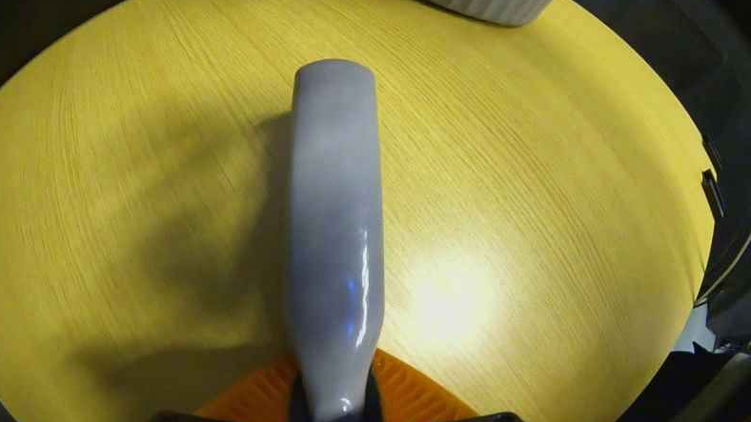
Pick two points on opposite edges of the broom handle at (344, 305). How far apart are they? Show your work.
Actual size ≈ 3.5 cm
Opposite edges: (288, 305), (383, 305)
Apparent size = 383 - 288 = 95 px
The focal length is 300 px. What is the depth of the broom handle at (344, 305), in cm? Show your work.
Depth = focal length * actual size / apparent size = 300 * 3.5 / 95 = 11.1 cm
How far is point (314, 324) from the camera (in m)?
0.101
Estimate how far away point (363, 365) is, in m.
0.099
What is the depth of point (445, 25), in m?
0.203
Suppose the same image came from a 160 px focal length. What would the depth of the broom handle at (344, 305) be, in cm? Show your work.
Depth = focal length * actual size / apparent size = 160 * 3.5 / 95 = 5.9 cm
